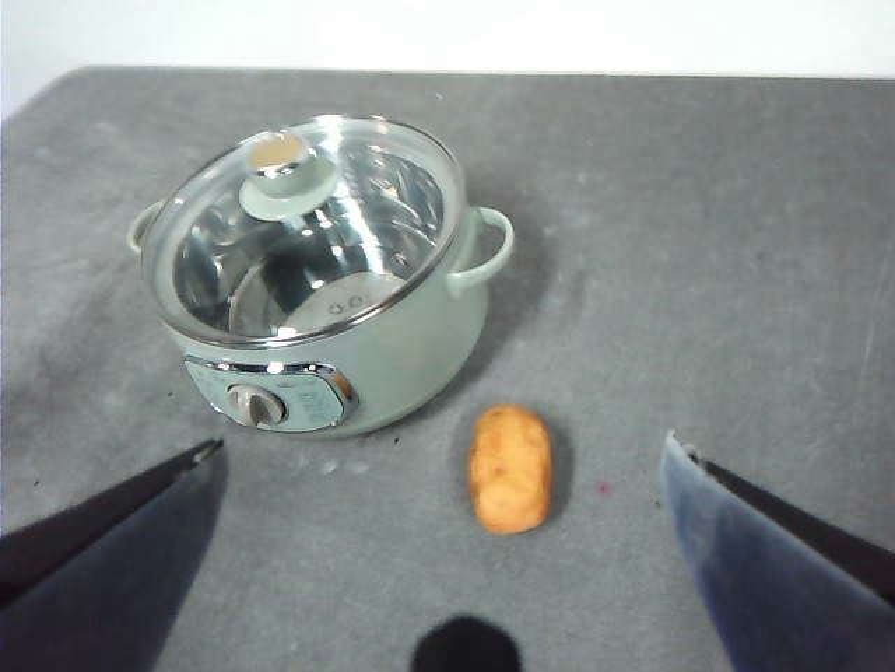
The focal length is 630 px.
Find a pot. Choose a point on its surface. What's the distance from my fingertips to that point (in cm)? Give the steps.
Where the fingertips would meet: at (458, 455), depth ~ 13.4 cm
Pot: at (362, 357), depth ~ 40.5 cm
Forward = object depth - fingertip depth = 40.5 - 13.4 = 27.1 cm
Right of the fingertips ~ -6.2 cm
Down from the fingertips ~ -1.1 cm
Distance = sqrt(forward**2 + right**2 + down**2) = sqrt(27.1**2 + (-6.2)**2 + (-1.1)**2) = 27.8 cm
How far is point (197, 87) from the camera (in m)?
0.88
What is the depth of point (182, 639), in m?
0.42
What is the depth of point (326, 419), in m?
0.43
